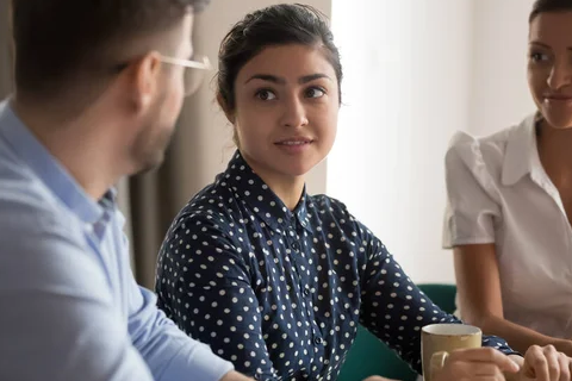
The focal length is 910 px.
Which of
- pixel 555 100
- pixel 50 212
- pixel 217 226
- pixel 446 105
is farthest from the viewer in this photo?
pixel 446 105

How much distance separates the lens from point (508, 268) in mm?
2122

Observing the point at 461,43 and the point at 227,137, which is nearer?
the point at 227,137

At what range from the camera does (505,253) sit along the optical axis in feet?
6.97

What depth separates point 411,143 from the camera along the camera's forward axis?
11.4ft

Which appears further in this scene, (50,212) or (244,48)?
(244,48)

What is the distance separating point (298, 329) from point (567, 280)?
2.61 feet

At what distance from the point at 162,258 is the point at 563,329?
102 centimetres

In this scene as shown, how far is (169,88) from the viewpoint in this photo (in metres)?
1.09

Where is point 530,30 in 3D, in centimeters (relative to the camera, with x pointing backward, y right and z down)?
(-214, 58, -38)

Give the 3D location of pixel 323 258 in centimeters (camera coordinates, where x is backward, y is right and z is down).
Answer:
(-171, 7, 13)

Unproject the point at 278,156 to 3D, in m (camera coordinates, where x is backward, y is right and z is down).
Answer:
(-1.66, -0.01, -0.06)

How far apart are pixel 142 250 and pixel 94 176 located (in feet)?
6.56

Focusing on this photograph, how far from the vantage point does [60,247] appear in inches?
35.8

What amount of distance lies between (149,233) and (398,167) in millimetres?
980

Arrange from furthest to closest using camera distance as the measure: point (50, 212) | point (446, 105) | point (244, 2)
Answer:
point (446, 105)
point (244, 2)
point (50, 212)

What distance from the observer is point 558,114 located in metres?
2.10

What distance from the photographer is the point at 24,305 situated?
2.85ft

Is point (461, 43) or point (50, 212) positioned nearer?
point (50, 212)

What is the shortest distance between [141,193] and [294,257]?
4.62 feet

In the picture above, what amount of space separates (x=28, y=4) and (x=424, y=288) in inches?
53.4

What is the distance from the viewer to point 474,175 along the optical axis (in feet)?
7.10

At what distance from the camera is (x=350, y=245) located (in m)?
1.75
